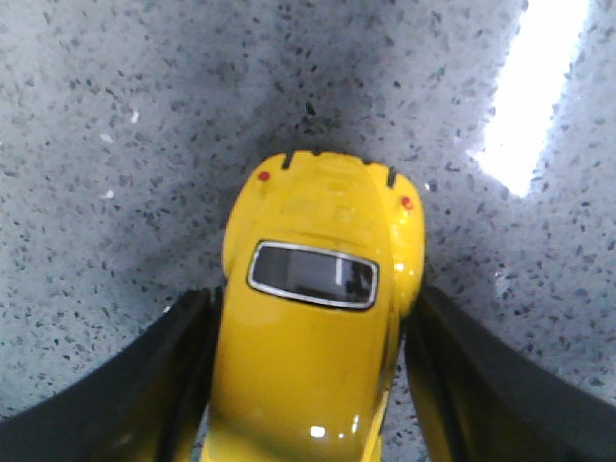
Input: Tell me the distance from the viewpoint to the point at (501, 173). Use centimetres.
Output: approx. 11.8 centimetres
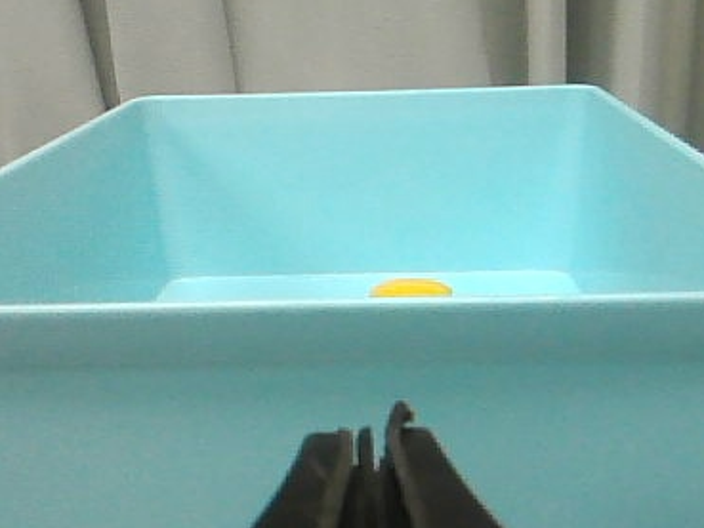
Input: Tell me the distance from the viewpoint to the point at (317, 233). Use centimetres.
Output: approx. 50.3 centimetres
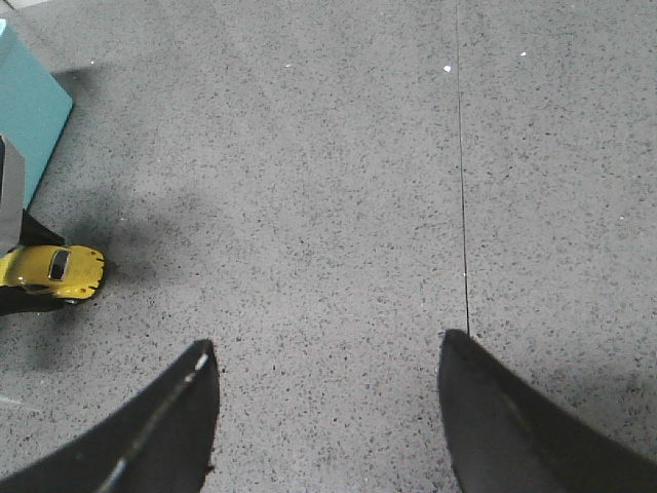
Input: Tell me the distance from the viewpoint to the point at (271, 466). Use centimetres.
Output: approx. 31.4 centimetres
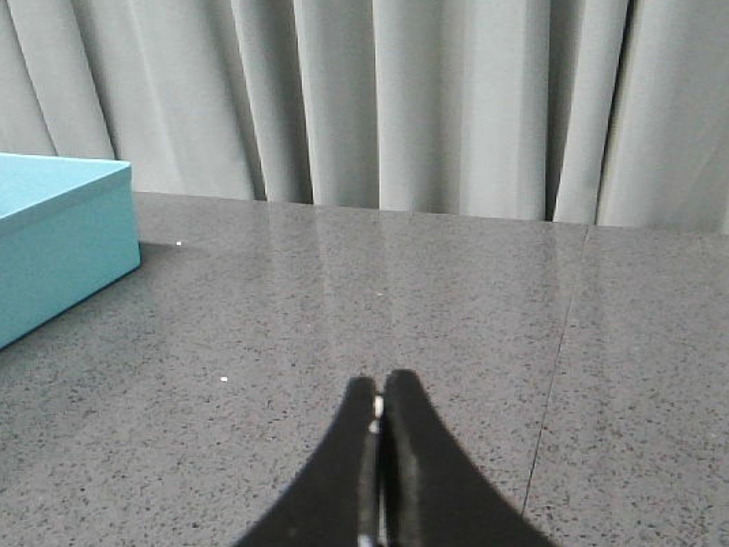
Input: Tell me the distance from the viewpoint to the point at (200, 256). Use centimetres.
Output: approx. 67.6 centimetres
